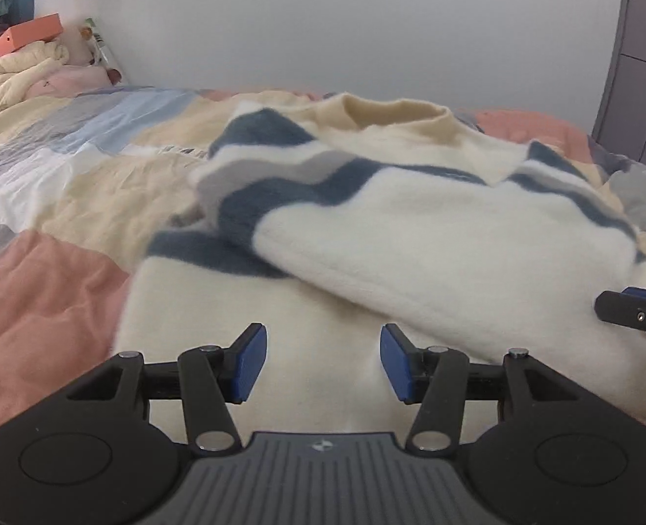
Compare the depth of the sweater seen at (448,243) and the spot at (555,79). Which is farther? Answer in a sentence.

The spot at (555,79) is the farther one.

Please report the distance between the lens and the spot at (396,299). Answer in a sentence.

I'd say 0.205m.

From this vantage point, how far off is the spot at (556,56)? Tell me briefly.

About 1.084m.

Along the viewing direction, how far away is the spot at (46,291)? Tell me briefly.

Looks like 0.212m.

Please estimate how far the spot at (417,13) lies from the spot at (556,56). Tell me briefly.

Best guess: 0.611m.

